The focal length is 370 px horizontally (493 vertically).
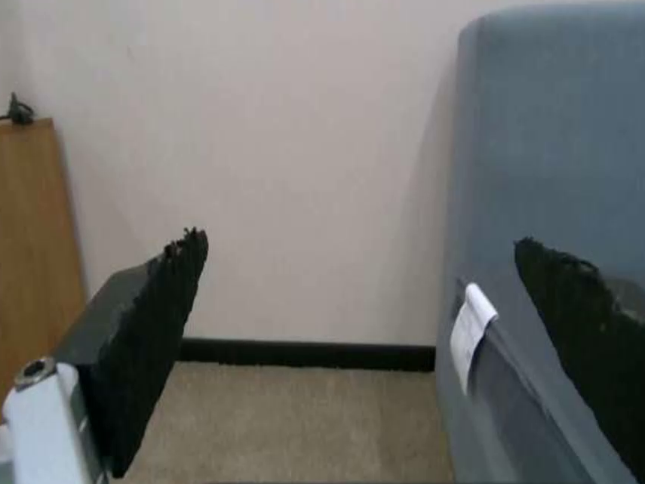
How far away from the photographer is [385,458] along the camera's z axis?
2.226 feet

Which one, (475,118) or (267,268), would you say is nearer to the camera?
(475,118)

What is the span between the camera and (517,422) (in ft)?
1.12

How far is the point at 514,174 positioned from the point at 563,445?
1.279ft

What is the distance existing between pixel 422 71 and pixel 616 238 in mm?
395

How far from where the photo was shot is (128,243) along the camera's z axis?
856mm

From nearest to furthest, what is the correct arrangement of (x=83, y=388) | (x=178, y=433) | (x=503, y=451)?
(x=83, y=388), (x=503, y=451), (x=178, y=433)

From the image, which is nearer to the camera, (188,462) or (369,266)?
(188,462)

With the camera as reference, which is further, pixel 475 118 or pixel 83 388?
pixel 475 118

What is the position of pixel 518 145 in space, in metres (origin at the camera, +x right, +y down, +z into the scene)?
(0.314, -0.116, 0.584)

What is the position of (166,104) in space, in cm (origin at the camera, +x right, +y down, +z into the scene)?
(-32.7, -21.6, 77.9)

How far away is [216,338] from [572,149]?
77.5cm

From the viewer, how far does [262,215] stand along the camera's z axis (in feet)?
2.68

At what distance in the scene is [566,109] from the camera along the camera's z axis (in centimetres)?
56.5

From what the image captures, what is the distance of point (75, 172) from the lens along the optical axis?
827 mm

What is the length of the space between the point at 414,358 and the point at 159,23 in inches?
30.38

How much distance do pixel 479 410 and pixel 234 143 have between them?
1.971ft

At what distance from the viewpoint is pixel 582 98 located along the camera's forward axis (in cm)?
55.9

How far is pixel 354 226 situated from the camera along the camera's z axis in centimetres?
80.7

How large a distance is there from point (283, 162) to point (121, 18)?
0.39 m

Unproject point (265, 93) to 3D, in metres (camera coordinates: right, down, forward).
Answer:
(-0.117, -0.228, 0.759)

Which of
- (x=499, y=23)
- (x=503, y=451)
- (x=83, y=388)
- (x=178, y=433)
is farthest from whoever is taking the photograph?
(x=178, y=433)

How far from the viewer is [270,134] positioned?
77.7 centimetres
